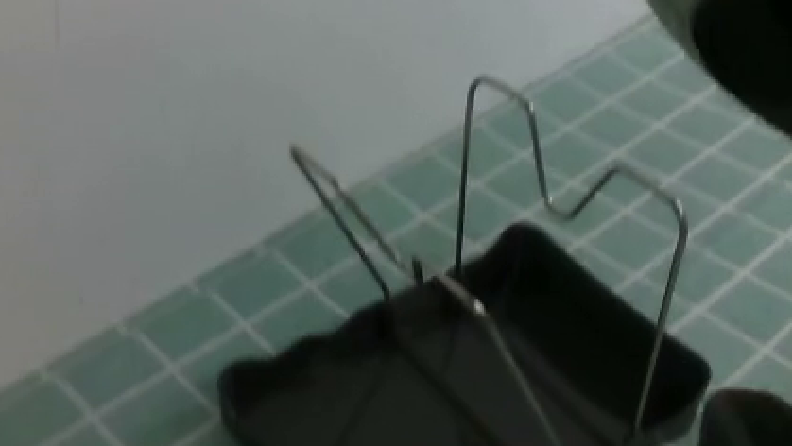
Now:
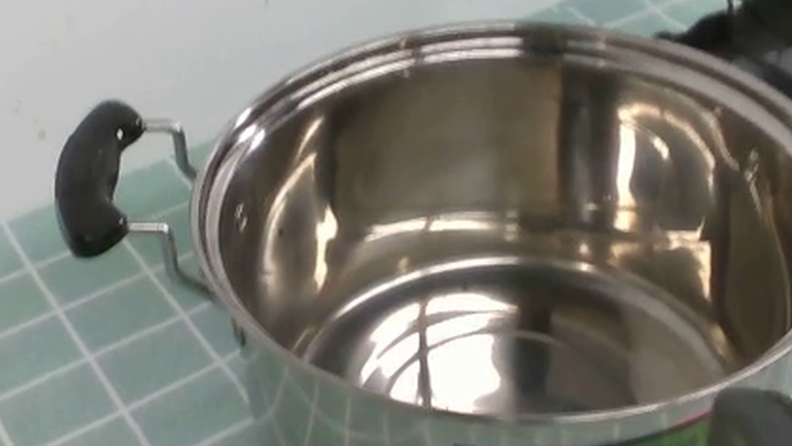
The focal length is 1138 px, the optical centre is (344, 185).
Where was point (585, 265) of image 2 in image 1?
out of view
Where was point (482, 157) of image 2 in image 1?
out of view
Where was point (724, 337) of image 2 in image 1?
out of view
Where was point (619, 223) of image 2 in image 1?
out of view
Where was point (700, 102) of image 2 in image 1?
out of view
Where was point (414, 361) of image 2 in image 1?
out of view
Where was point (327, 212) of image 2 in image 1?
out of view
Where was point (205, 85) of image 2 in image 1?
out of view
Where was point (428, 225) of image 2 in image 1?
out of view
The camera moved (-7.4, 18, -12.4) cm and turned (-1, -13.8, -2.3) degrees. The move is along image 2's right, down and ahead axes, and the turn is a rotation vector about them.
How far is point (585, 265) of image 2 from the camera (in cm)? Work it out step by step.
Match in image 1: out of view, so can't triangulate
Depth ≈ 52.9 cm
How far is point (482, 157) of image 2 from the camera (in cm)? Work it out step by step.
Match in image 1: out of view, so can't triangulate
Depth ≈ 52.3 cm
